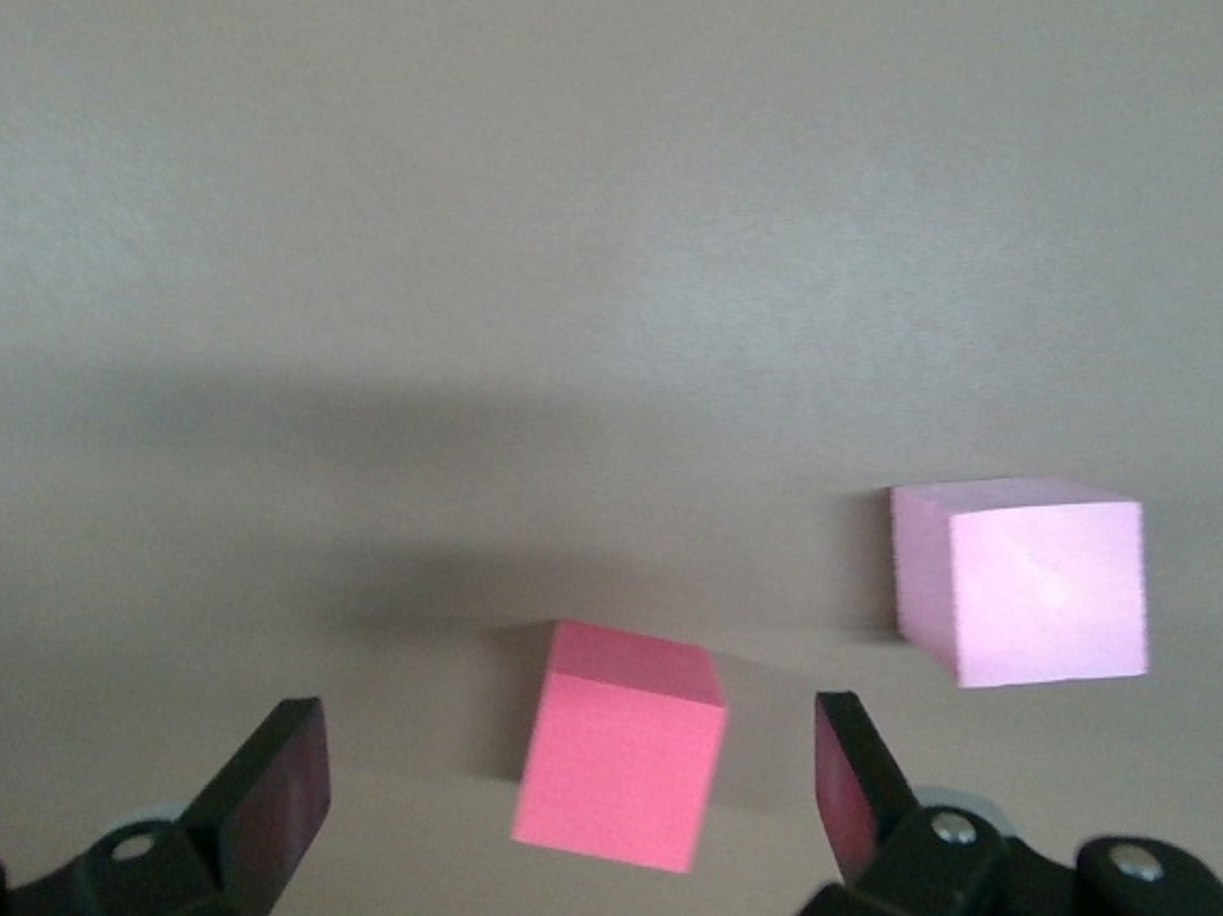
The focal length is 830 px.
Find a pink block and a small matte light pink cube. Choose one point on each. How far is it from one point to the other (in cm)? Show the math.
Pink block: pixel (634, 711), depth ≈ 27.0 cm
Small matte light pink cube: pixel (1015, 571), depth ≈ 26.8 cm
Difference across the image ≈ 13.2 cm
Depth difference = 27.0 - 26.8 = 0.2 cm
Total distance = √(difference across the image² + depth difference²) = √(13.2² + 0.2²) = 13.2 cm
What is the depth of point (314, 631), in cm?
32.8
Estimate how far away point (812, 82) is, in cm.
31.6
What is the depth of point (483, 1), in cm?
31.4
